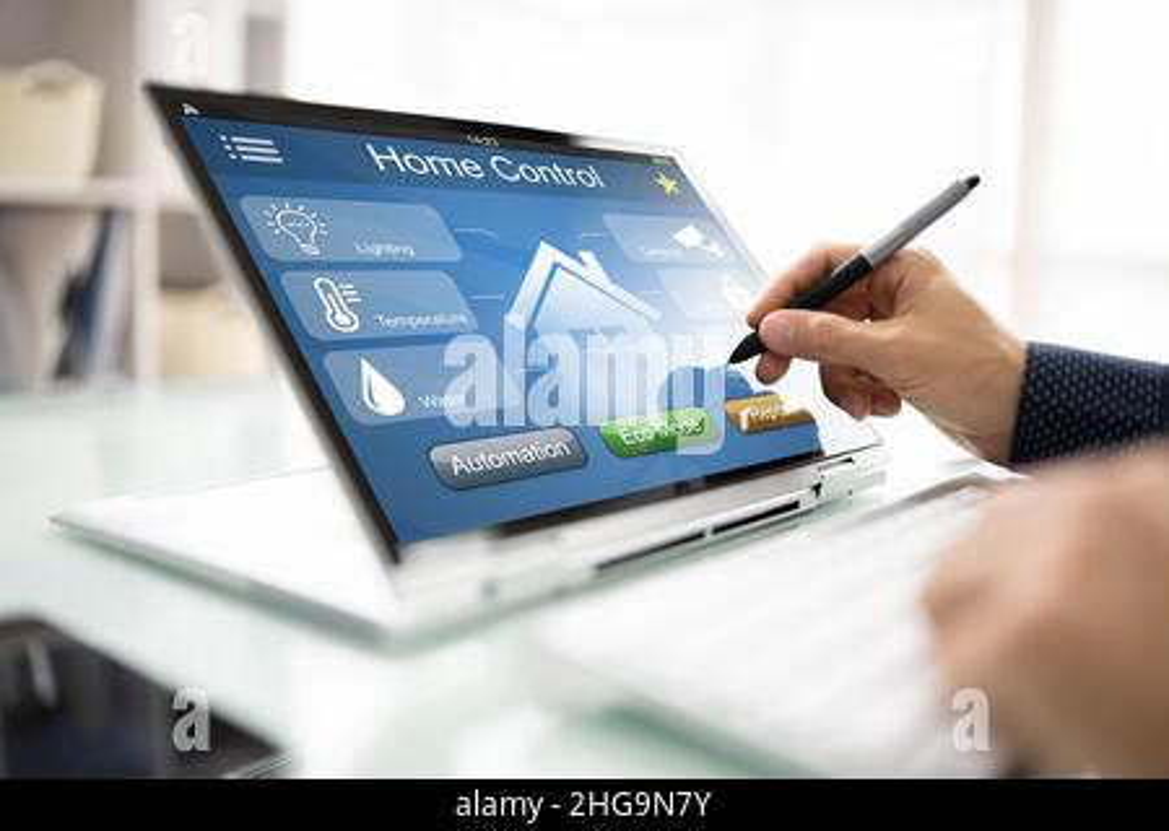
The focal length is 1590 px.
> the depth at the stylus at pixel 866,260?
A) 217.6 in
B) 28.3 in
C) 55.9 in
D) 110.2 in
B) 28.3 in
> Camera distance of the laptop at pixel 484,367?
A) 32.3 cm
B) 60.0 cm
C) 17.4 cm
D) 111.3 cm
B) 60.0 cm
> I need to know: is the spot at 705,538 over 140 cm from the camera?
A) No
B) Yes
A) No
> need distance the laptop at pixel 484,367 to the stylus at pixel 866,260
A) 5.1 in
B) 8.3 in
B) 8.3 in
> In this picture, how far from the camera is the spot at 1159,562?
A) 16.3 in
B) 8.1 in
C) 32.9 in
A) 16.3 in
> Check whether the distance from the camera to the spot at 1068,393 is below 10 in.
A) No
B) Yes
A) No
